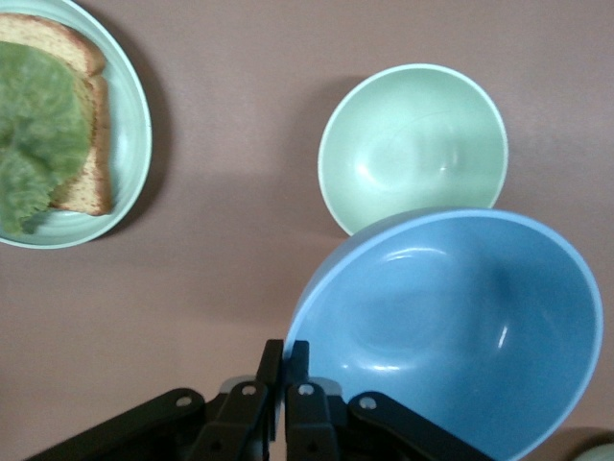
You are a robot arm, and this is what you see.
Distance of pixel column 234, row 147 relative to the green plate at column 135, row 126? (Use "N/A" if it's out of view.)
82 millimetres

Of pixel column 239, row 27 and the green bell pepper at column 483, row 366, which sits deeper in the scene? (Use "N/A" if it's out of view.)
N/A

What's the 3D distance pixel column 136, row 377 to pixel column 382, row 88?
354 millimetres

